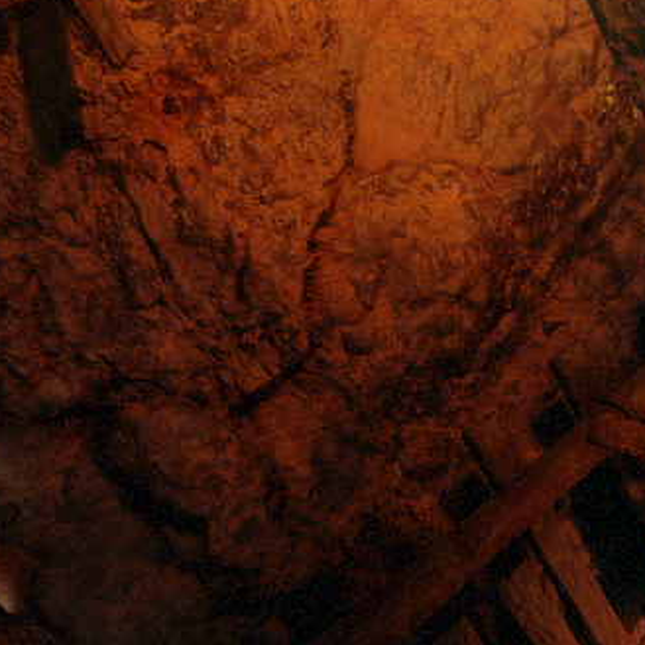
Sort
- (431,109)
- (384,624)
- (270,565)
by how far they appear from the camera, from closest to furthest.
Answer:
(384,624) → (270,565) → (431,109)

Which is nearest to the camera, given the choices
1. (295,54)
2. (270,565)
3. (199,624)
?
(199,624)

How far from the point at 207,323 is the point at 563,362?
80.5 inches

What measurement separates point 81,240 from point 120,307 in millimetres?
386

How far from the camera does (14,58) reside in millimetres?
3197

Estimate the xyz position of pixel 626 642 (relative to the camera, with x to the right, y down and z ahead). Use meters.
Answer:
(1.93, 2.03, 3.64)

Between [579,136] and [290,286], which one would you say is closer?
[290,286]

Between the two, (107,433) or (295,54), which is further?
(295,54)

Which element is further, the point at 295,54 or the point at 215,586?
the point at 295,54

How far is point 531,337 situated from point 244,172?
2.05m

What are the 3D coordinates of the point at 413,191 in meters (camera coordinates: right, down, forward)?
(0.56, -0.76, 3.78)

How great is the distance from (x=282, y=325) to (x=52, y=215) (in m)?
1.27

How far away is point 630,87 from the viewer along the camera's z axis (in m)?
4.19

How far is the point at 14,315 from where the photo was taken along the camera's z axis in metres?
3.38

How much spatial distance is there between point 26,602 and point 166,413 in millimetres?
1140

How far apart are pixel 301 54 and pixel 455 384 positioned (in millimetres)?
2115

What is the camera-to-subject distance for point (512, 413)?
392cm

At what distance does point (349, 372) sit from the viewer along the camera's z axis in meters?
3.62

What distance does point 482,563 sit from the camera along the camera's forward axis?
10.4 ft

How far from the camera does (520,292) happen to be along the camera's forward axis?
399 cm

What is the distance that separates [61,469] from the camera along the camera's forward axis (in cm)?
322

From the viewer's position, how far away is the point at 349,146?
375 cm

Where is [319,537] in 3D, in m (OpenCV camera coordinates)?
(-0.01, 1.28, 3.61)
